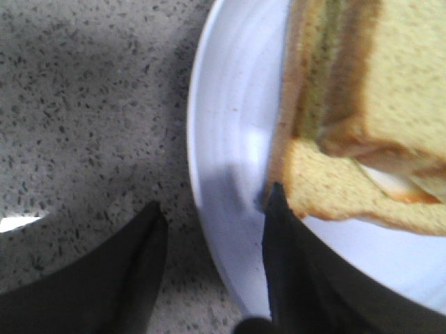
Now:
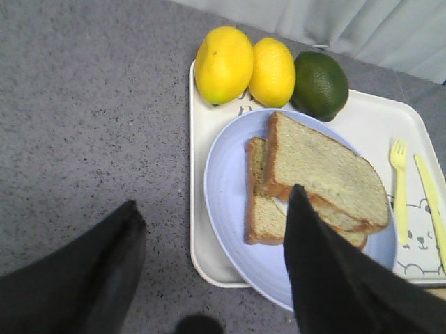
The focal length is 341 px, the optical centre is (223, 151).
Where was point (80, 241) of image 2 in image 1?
on the gripper
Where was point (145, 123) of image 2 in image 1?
out of view
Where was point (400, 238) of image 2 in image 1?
out of view
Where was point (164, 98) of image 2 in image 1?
out of view
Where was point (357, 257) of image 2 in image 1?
on the gripper
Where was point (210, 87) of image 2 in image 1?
out of view
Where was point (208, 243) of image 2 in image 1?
out of view
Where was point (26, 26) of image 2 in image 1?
out of view
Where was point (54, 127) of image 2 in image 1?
out of view
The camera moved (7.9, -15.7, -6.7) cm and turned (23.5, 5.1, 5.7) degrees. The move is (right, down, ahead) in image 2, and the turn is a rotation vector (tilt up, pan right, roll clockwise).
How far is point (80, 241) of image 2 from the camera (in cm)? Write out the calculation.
In image 1: it moves with the camera, so can't triangulate
Depth by eye ≈ 8.4 cm
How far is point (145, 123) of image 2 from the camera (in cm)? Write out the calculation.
In image 1: out of view, so can't triangulate
Depth by eye ≈ 35.2 cm
